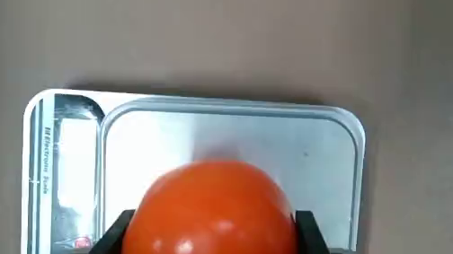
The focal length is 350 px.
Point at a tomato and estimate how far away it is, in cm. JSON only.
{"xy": [210, 228], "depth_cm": 11.6}
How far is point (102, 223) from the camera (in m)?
0.200
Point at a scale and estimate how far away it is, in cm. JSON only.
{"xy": [219, 128], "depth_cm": 19.3}
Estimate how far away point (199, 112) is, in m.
0.192
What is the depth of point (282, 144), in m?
0.196
